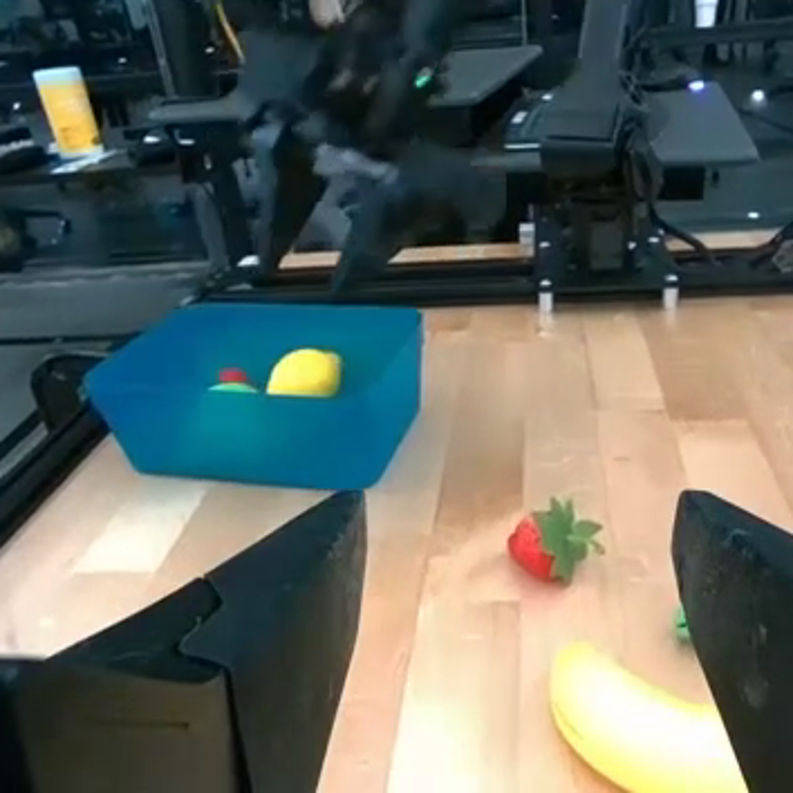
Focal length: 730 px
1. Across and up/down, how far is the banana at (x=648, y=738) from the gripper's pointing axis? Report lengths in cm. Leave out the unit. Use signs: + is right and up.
(5.3, -13.4)
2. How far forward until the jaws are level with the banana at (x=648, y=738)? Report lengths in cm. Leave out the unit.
9.1
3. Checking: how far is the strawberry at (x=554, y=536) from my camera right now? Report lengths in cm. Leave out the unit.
33.3
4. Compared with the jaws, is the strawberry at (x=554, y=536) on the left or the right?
right
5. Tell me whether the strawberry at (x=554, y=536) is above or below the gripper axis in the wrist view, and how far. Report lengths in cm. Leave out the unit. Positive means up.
-11.8
